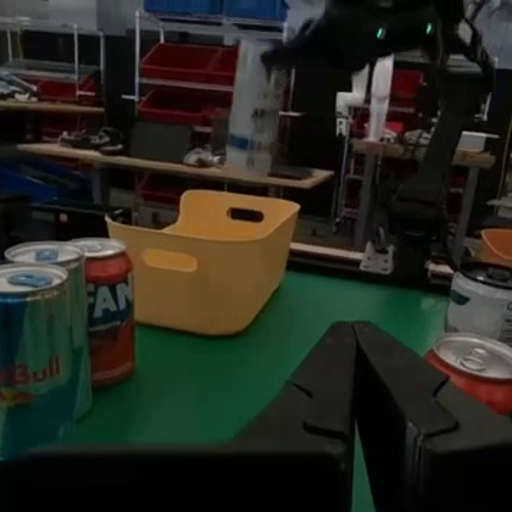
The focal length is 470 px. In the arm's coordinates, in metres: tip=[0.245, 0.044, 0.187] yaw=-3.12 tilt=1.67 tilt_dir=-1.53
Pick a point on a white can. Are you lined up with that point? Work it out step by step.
White can: at (495, 295)
Going straight down, the gripper lands: below the image
Error right in the image ≈ 0.115 m
Error up in the image ≈ 0.182 m
Image right, in the arm's axes = (cos(yaw), sin(yaw)) = (cos(-3.12), sin(-3.12)) = (-1.000, -0.022)
Image up, in the arm's axes = (-sin(yaw), cos(yaw)) = (0.022, -1.000)
Move = error right × image right + error up × image up = 0.115 × (-1.000, -0.022) + 0.182 × (0.022, -1.000) = (-0.111, -0.185) m
Goal = tip + move = (0.245, 0.044) + (-0.111, -0.185) = (0.134, -0.141) m
Distance to move = √((-0.111)² + (-0.185)²) = 0.216 m
Lined up (within 0.02 m)? 0.216 ≥ 0.02, so no
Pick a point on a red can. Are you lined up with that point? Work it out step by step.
Red can: at (485, 367)
Going straight down, the gripper lands: below the image
Error right in the image ≈ 0.099 m
Error up in the image ≈ 0.140 m
Image right, in the arm's axes = (cos(yaw), sin(yaw)) = (cos(-3.12), sin(-3.12)) = (-1.000, -0.022)
Image up, in the arm's axes = (-sin(yaw), cos(yaw)) = (0.022, -1.000)
Move = error right × image right + error up × image up = 0.099 × (-1.000, -0.022) + 0.140 × (0.022, -1.000) = (-0.096, -0.142) m
Goal = tip + move = (0.245, 0.044) + (-0.096, -0.142) = (0.149, -0.098) m
Distance to move = √((-0.096)² + (-0.142)²) = 0.171 m
Lined up (within 0.02 m)? 0.171 ≥ 0.02, so no
